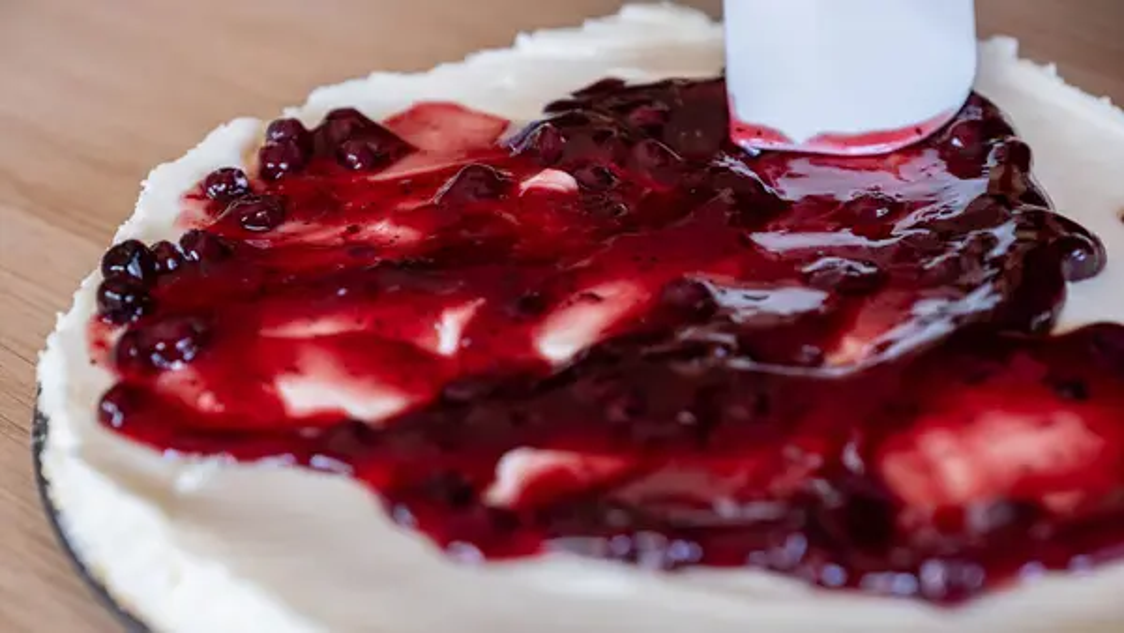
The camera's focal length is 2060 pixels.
- the dark blueberry at (162, 343) tip-to-tip length: 1.5 centimetres.
- estimated depth of the dark blueberry at (162, 343): 32.5 centimetres.
